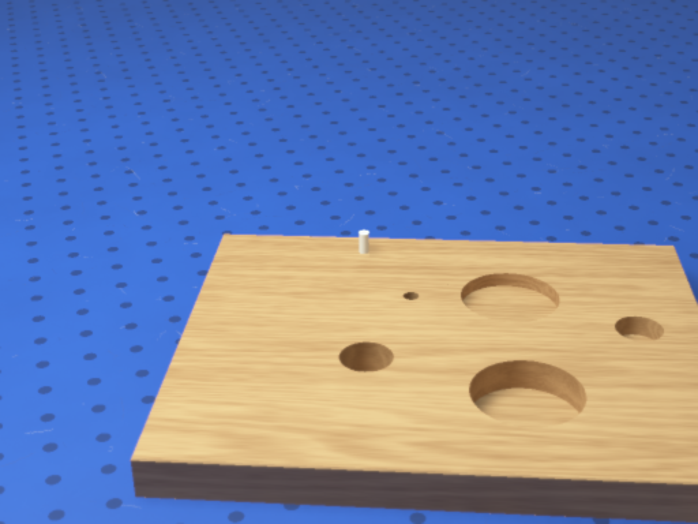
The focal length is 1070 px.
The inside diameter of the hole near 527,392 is 4 cm.
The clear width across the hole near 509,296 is 4 cm.
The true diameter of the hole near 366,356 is 2 cm.
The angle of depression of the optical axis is 28°.
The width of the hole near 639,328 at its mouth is 2 cm.
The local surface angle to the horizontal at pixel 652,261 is 0°.
